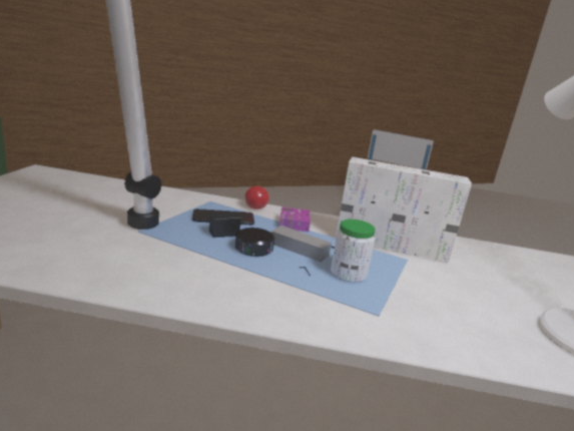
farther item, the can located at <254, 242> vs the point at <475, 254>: the point at <475, 254>
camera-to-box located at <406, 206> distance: 97 centimeters
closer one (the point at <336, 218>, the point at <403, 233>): the point at <403, 233>
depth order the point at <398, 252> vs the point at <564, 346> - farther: the point at <398, 252>
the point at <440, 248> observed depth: 98 centimeters
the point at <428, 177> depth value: 94 centimeters
